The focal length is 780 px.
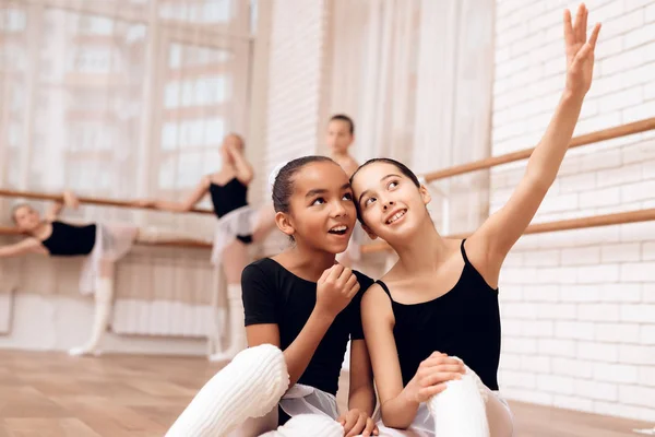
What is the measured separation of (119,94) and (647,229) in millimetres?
3640

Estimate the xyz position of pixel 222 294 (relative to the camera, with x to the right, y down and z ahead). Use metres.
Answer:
(-0.69, 0.50, 5.07)

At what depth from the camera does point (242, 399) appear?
1.06 m

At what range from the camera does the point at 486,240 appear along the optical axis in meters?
1.26

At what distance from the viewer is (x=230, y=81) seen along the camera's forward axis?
5.45 m

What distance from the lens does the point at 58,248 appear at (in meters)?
4.51

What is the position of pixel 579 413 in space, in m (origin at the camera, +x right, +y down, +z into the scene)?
(0.85, 0.65, 2.61)

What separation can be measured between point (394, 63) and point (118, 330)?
242 cm

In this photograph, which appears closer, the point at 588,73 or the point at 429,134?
the point at 588,73

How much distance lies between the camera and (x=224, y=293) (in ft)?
16.8

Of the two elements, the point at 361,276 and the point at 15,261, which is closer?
the point at 361,276

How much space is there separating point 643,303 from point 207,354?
3.19m

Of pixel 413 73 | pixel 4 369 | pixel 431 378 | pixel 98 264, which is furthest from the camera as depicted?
pixel 98 264

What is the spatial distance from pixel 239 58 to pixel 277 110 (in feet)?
1.57

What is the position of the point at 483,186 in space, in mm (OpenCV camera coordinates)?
(663, -137, 3305)

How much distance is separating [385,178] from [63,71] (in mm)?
4187

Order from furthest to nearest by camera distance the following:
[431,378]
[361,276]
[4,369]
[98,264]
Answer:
[98,264] → [4,369] → [361,276] → [431,378]

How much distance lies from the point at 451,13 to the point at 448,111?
47 centimetres

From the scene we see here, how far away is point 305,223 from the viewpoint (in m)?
1.28

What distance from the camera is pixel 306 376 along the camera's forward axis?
1.29 m

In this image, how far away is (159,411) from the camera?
2.20 metres

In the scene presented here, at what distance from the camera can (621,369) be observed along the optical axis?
101 inches

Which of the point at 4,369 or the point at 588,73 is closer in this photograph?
the point at 588,73
